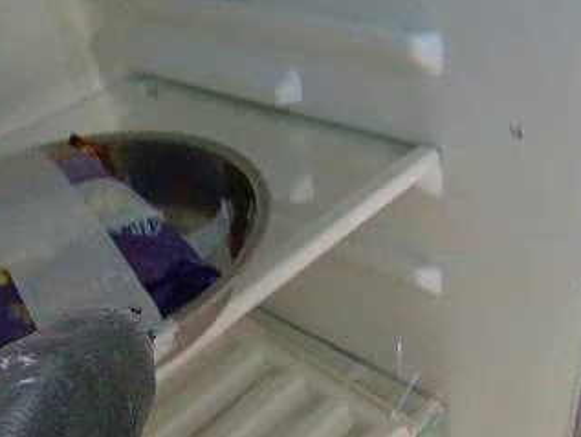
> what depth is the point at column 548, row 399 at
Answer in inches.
Maybe 16.3 inches.
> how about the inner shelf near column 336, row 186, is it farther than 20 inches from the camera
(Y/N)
N
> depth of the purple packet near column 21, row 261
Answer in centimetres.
The depth is 26.6 centimetres.
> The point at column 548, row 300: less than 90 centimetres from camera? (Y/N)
Y
